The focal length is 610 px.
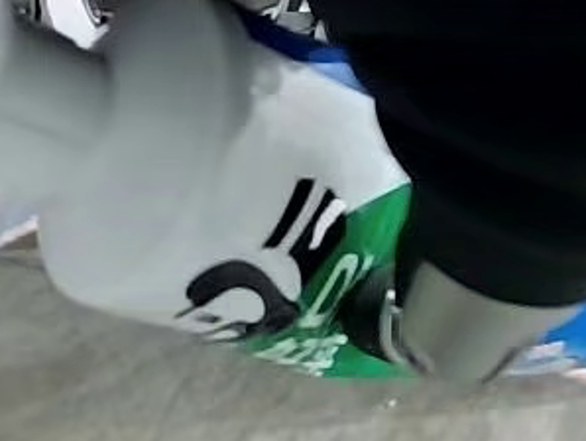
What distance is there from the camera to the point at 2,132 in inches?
3.13

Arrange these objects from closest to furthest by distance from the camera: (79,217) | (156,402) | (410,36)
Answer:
(410,36)
(79,217)
(156,402)

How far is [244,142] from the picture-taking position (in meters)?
0.101

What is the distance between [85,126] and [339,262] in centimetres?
6.1

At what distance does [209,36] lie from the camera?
0.093 meters

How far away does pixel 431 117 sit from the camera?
0.212ft

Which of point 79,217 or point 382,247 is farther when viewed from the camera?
point 382,247

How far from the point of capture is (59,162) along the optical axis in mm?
87

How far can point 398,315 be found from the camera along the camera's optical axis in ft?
0.380

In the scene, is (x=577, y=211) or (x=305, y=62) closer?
(x=577, y=211)

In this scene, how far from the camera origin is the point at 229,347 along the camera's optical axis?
0.167m

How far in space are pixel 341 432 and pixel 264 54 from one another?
0.136 metres

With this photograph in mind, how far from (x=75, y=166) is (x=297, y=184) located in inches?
1.61

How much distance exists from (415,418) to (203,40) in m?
0.160

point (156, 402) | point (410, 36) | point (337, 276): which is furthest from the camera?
point (156, 402)

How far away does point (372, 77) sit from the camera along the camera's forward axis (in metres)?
0.067

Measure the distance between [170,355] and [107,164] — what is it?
0.082 m

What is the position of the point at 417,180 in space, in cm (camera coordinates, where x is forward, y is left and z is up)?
(7.6, -1.4, 0.5)

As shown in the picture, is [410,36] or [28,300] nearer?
[410,36]

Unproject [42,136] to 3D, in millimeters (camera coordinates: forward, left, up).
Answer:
(83, 36, 12)

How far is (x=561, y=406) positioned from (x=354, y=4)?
0.732 feet

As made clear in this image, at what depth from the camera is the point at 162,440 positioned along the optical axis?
0.547ft

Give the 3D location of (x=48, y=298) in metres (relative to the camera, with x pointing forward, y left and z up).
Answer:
(0.139, 0.059, -0.019)
